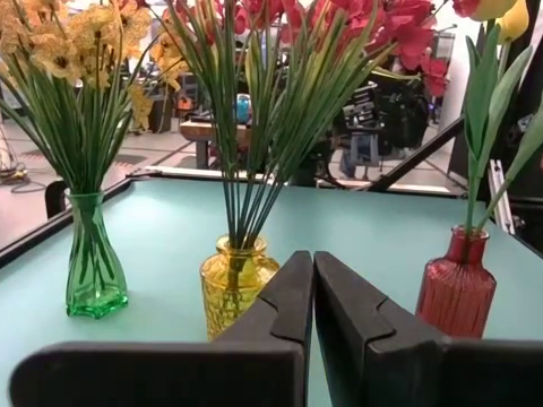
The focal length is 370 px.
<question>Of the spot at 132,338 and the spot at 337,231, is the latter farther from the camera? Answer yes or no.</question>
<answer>Yes</answer>
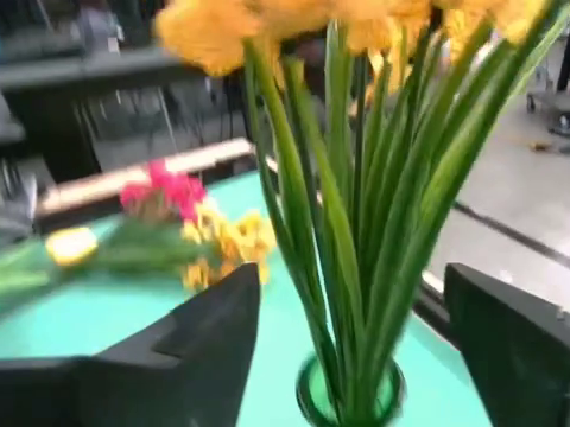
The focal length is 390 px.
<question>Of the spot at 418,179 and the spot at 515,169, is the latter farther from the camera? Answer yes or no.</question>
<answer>Yes</answer>
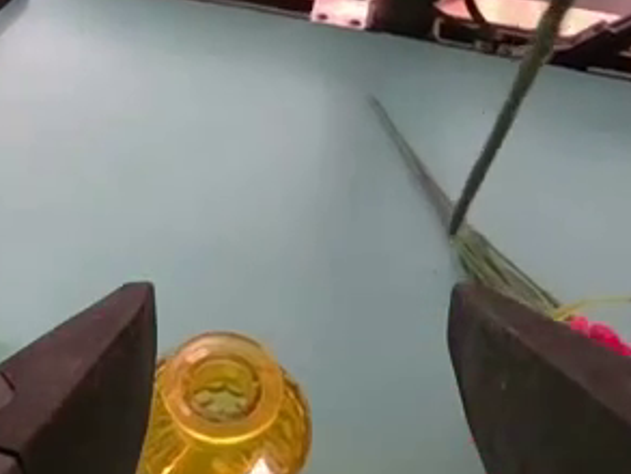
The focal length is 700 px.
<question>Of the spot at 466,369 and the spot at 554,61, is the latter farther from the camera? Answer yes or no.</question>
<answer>Yes</answer>
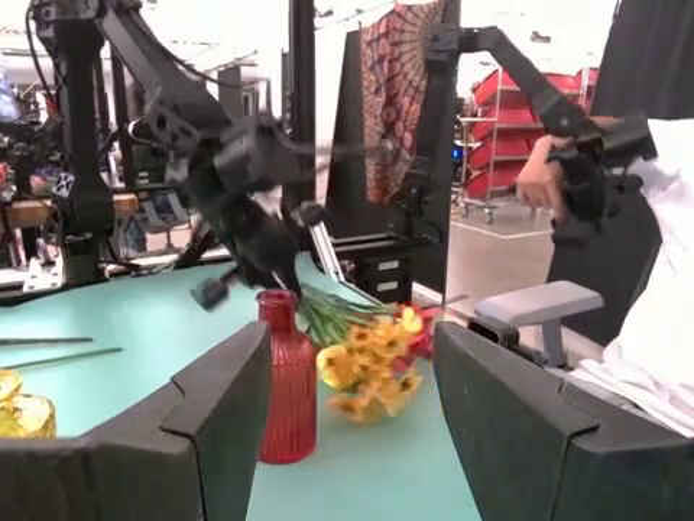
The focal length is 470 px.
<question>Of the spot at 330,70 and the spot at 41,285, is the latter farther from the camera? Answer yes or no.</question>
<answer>No</answer>
